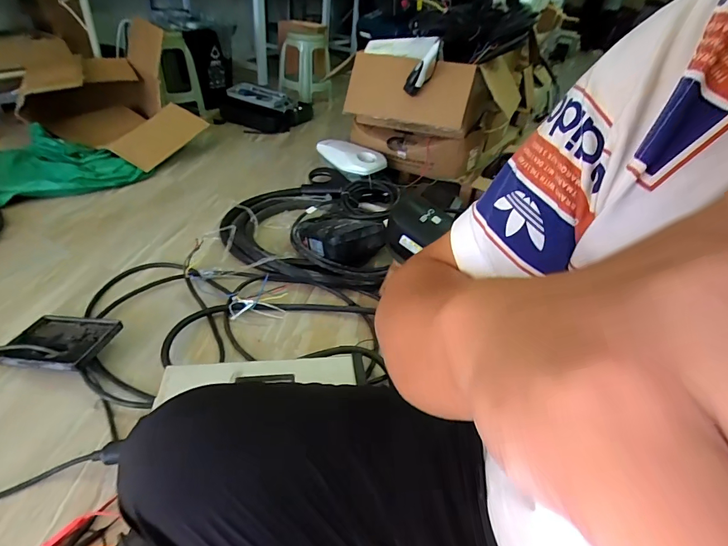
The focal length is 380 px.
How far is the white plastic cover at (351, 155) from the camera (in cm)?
181.5
